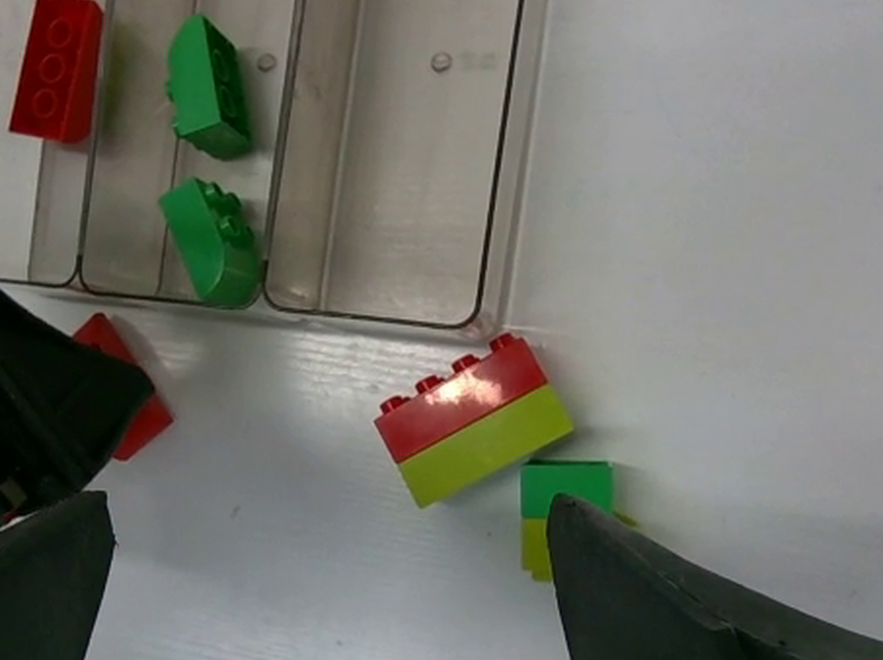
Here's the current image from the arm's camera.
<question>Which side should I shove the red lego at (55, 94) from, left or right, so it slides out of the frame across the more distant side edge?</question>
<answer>left</answer>
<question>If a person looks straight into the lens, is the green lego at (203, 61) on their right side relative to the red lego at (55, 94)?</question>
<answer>no</answer>
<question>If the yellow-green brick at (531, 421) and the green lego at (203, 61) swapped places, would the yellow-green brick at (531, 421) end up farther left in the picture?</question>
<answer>yes</answer>
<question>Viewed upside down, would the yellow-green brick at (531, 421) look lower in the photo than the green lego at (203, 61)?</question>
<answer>no</answer>
